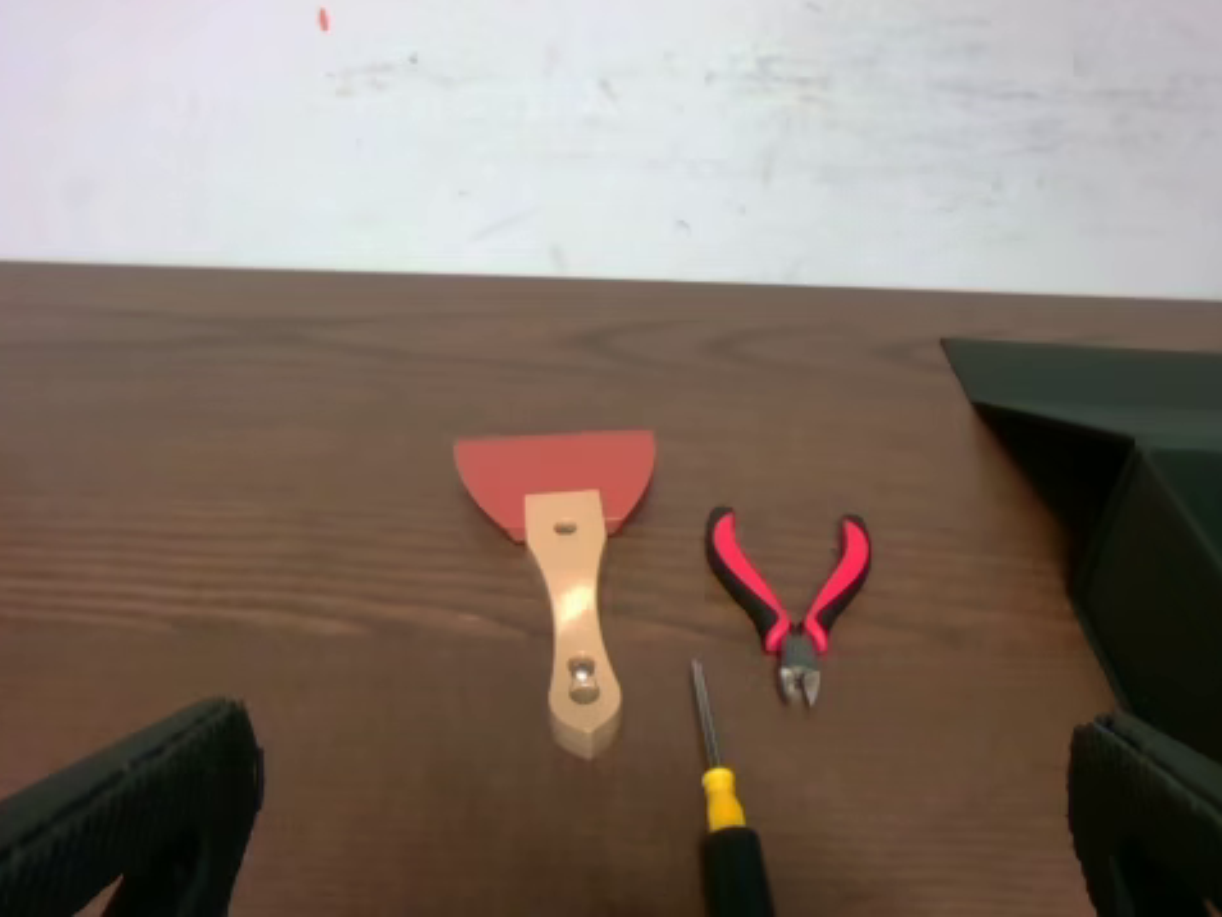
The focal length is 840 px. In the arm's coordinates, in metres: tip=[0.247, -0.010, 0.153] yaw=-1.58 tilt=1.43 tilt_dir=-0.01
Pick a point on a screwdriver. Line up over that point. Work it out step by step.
Screwdriver: at (733, 867)
Where the gripper would land: below the image
Error right in the image ≈ 0.025 m
Error up in the image ≈ 0.072 m
Image right, in the arm's axes = (cos(yaw), sin(yaw)) = (cos(-1.58), sin(-1.58)) = (-0.009, -1.000)
Image up, in the arm's axes = (-sin(yaw), cos(yaw)) = (1.000, -0.009)
Move = error right × image right + error up × image up = 0.025 × (-0.009, -1.000) + 0.072 × (1.000, -0.009) = (0.072, -0.026) m
New position = tip + move = (0.247, -0.010) + (0.072, -0.026) = (0.319, -0.036) m
Distance to move = √(0.072² + (-0.026)²) = 0.077 m
Lined up before moving (within 0.02 m)? 0.077 ≥ 0.02, so no
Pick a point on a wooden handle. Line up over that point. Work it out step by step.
Wooden handle: at (564, 516)
Where the gripper would land: below the image
Error right in the image ≈ -0.040 m
Error up in the image ≈ 0.227 m
Image right, in the arm's axes = (cos(yaw), sin(yaw)) = (cos(-1.58), sin(-1.58)) = (-0.009, -1.000)
Image up, in the arm's axes = (-sin(yaw), cos(yaw)) = (1.000, -0.009)
Move = error right × image right + error up × image up = -0.040 × (-0.009, -1.000) + 0.227 × (1.000, -0.009) = (0.227, 0.038) m
New position = tip + move = (0.247, -0.010) + (0.227, 0.038) = (0.474, 0.028) m
Distance to move = √(0.227² + 0.038²) = 0.230 m
Lined up before moving (within 0.02 m)? 0.230 ≥ 0.02, so no
